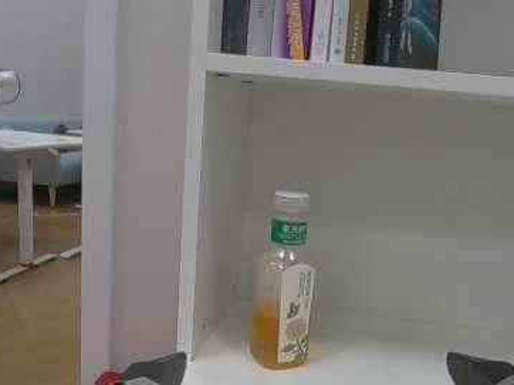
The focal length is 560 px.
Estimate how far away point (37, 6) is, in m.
5.423
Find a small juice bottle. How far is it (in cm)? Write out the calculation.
Position in the image: (283, 283)
Endpoints: (277, 368), (294, 192)
Span in the image = √((294 − 277)² + (368 − 192)²) = 177 px
True span ≈ 20.6 cm
Depth = focal length × true span / span in the image = 560 × 20.6 / 177 = 65.2 cm
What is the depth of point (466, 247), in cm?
81.8
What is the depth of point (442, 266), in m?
0.828
